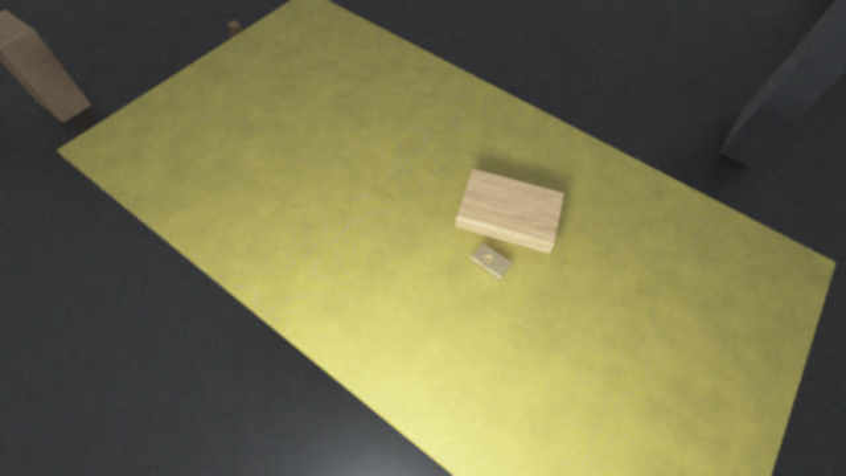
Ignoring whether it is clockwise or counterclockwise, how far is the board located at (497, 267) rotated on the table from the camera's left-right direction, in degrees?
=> 38°.
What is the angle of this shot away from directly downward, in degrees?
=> 31°.
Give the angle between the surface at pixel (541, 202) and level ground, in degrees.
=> 0°.
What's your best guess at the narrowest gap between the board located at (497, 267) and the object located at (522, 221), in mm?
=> 32 mm.
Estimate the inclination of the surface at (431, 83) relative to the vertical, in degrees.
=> 90°.
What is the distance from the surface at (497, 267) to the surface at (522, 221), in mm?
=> 115 mm.
